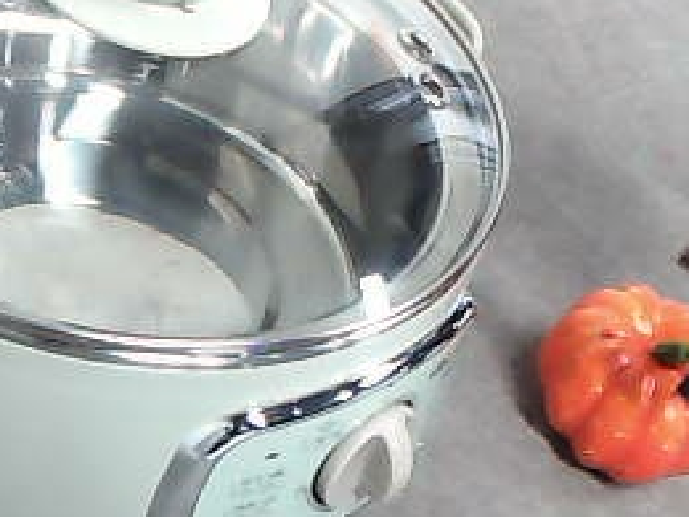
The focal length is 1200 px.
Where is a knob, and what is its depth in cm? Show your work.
Location: (367, 467)
Edge pixels: (314, 489), (411, 440)
Size in pixels = √((411 - 314)² + (489 - 440)²) = 109 px
Real size ≈ 3.3 cm
Depth = focal length × real size / size in pixels = 1200 × 3.3 / 109 = 36.3 cm
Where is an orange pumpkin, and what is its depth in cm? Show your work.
Location: (621, 353)
Edge pixels: (600, 289), (668, 473)
Size in pixels = √((668 - 600)² + (473 - 289)²) = 196 px
Real size ≈ 8.0 cm
Depth = focal length × real size / size in pixels = 1200 × 8.0 / 196 = 49.0 cm
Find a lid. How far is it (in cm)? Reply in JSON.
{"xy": [67, 83], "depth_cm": 46.5}
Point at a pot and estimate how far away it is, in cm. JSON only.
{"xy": [96, 176], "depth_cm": 49.7}
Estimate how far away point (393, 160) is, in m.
0.43
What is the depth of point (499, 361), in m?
0.53
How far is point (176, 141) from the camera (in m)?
0.49
